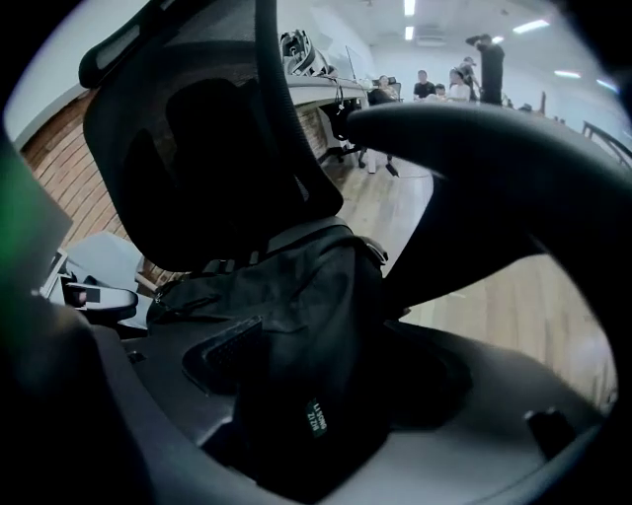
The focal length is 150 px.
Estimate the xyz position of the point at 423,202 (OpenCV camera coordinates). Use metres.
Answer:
(0.745, -0.345, 0.893)

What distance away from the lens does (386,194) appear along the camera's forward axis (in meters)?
1.033

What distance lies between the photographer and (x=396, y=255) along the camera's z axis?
0.721 meters

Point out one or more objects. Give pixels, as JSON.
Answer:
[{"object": "small label", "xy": [313, 418]}]

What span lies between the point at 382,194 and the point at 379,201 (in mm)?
94

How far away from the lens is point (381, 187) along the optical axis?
3.603ft

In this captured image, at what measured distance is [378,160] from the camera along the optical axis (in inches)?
55.14

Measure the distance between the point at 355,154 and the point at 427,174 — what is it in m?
0.894

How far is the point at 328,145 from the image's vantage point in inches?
67.39

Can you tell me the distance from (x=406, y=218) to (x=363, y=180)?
59.6 centimetres

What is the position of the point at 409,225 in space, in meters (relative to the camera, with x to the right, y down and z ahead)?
(0.558, -0.159, 0.814)

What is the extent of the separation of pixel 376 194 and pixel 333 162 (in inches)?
35.37

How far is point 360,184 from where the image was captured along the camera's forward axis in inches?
46.98

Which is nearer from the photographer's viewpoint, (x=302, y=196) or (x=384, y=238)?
(x=302, y=196)

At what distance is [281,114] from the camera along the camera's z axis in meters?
0.147

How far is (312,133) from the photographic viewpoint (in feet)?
4.762

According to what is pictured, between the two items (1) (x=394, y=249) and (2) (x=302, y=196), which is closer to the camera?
(2) (x=302, y=196)
